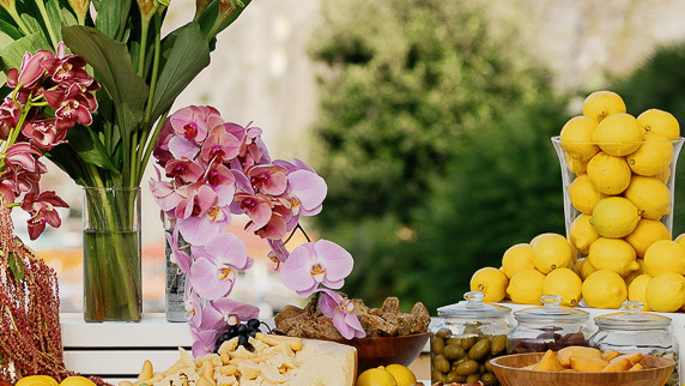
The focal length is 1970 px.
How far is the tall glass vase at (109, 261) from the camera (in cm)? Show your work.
Endpoints: (111, 186), (113, 321)
Actual size ≈ 24.4 cm
Size in pixels = sqrt((113 - 111)^2 + (321 - 186)^2) = 135 px
Distance = focal length * actual size / size in pixels = 1970 * 24.4 / 135 = 356.1 cm
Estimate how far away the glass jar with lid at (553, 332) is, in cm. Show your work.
Endpoints: (507, 334), (587, 337)
Actual size ≈ 13.1 cm
Size in pixels = sqrt((587 - 507)^2 + (337 - 334)^2) = 80 px
Distance = focal length * actual size / size in pixels = 1970 * 13.1 / 80 = 322.6 cm
